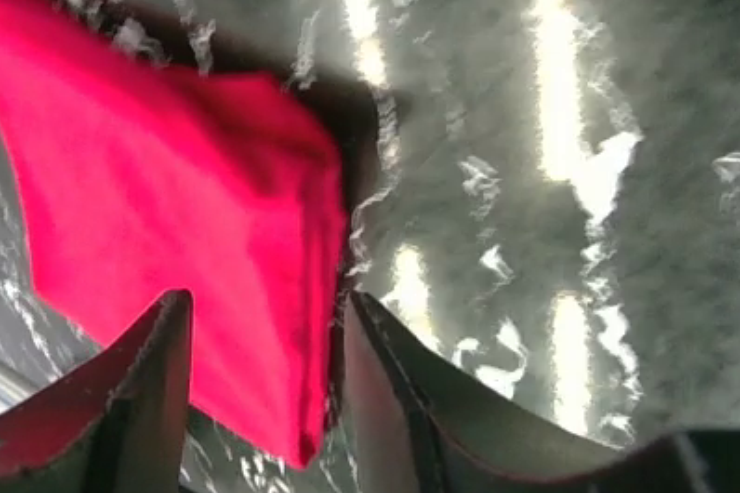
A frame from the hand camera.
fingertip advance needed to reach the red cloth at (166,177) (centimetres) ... 10.9
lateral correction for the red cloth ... left
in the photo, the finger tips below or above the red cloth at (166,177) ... below
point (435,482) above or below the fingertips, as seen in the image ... below
